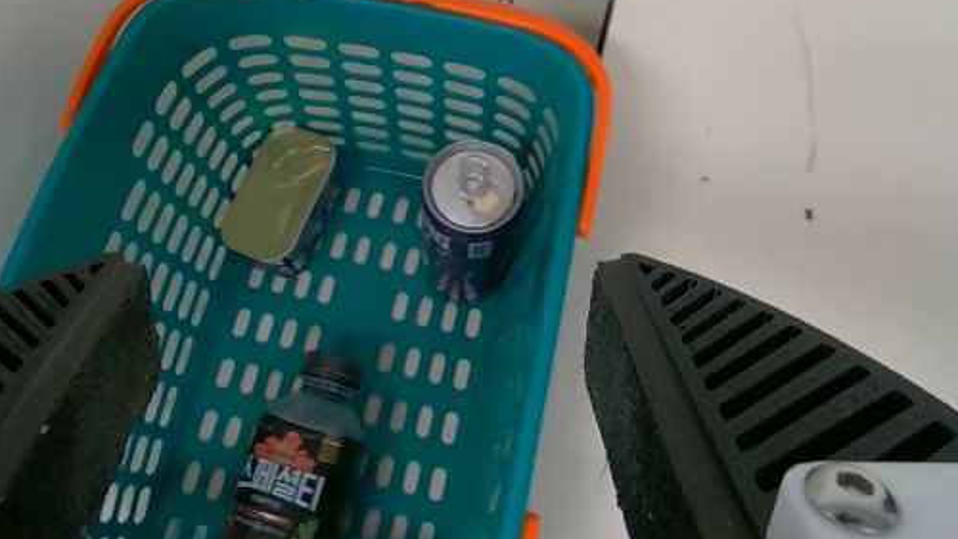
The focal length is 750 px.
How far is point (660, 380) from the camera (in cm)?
9.1
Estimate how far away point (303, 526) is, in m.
0.425
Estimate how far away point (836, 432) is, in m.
0.079
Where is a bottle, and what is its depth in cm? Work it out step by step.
Location: (288, 501)
Opposite edges: (241, 478), (340, 513)
Size in pixels = √((340 - 241)² + (513 - 478)²) = 105 px
True size ≈ 6.2 cm
Depth = focal length × true size / size in pixels = 750 × 6.2 / 105 = 44.3 cm
